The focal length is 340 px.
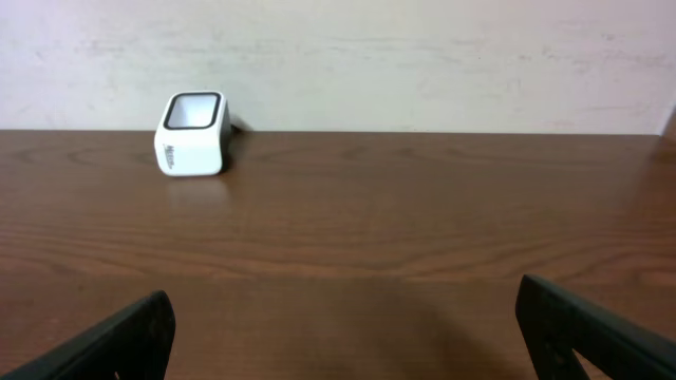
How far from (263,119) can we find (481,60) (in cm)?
36.8

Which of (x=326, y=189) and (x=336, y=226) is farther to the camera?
(x=326, y=189)

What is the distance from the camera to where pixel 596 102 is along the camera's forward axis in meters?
0.562

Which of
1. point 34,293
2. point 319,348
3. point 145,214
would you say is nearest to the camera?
point 319,348

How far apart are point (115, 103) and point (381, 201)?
0.500m

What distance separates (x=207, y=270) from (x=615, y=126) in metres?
0.681

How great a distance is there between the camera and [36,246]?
0.359 meters

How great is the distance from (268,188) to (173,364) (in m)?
0.243

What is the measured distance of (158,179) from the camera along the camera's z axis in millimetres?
473

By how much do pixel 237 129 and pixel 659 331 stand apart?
23.35 inches

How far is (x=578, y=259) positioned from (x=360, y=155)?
304mm

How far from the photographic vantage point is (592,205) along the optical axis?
420 millimetres

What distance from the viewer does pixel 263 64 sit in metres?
0.549

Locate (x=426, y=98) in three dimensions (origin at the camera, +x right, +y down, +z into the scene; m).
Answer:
(0.152, -0.150, 0.569)

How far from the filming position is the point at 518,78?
545mm

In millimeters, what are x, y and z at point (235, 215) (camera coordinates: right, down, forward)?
(-117, 32, 403)

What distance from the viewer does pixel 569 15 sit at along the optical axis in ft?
1.623

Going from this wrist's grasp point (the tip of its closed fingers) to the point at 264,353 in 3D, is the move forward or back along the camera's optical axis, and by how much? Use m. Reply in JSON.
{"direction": "forward", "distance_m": 0.164}

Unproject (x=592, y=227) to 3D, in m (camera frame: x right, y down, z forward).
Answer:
(0.290, 0.044, 0.382)

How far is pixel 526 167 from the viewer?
0.500 metres

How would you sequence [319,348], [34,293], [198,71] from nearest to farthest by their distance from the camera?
[319,348], [34,293], [198,71]

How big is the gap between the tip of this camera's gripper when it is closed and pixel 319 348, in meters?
0.188

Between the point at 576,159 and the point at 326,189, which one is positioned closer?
the point at 326,189

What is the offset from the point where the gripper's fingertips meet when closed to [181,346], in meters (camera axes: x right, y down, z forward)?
(-0.118, 0.087, 0.168)

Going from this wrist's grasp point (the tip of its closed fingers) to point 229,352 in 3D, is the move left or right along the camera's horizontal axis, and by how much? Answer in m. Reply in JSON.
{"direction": "left", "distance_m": 0.080}

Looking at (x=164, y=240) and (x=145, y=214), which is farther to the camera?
(x=145, y=214)

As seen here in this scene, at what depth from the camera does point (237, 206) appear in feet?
1.376
